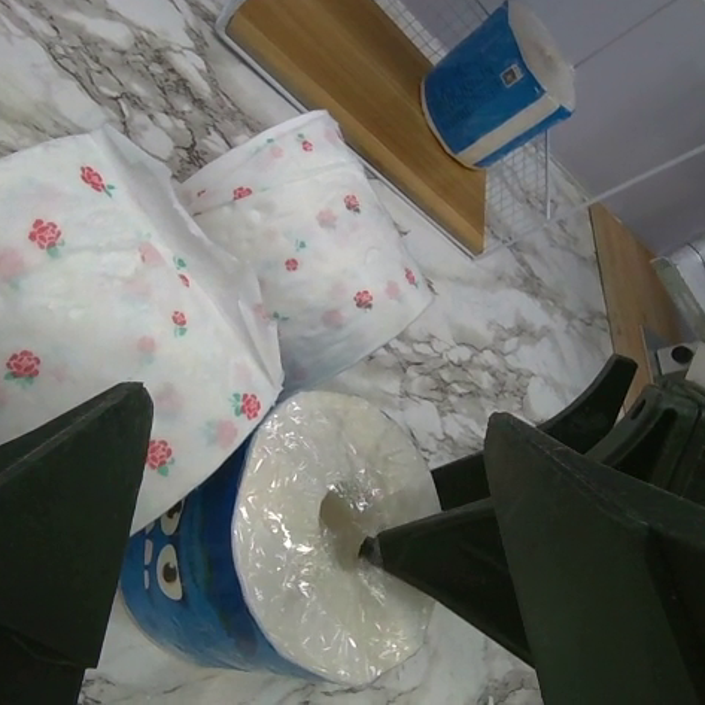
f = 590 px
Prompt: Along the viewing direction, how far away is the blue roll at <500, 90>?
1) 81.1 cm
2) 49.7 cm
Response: 2

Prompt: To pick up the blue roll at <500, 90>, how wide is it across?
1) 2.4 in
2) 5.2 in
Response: 2

